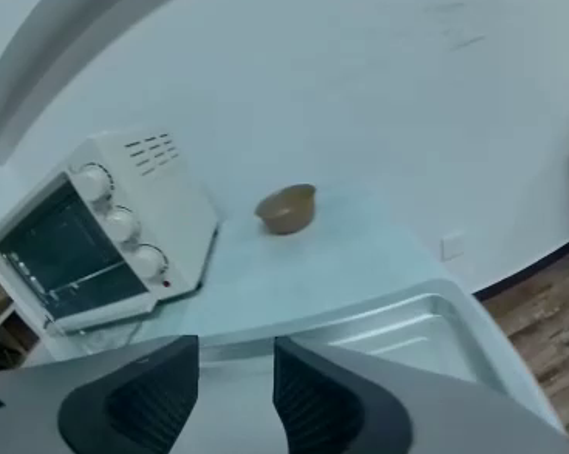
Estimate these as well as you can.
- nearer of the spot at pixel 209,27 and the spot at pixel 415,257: the spot at pixel 415,257
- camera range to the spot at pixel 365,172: 0.609 meters
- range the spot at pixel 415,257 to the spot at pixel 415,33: 0.564 meters
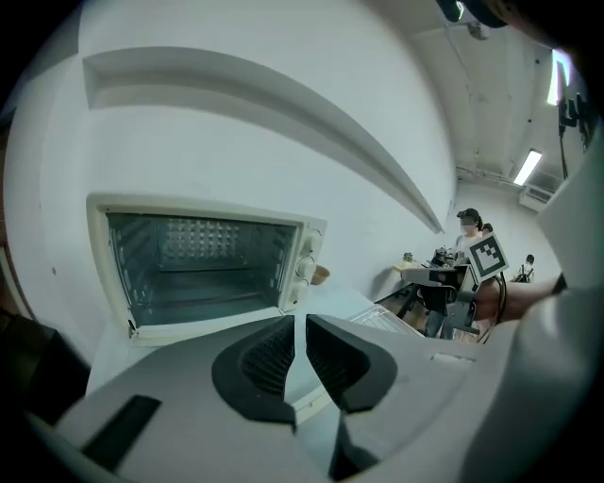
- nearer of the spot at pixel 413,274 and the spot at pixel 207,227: the spot at pixel 413,274
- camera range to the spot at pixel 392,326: 0.389 meters
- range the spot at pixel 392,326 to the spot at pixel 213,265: 0.622 meters
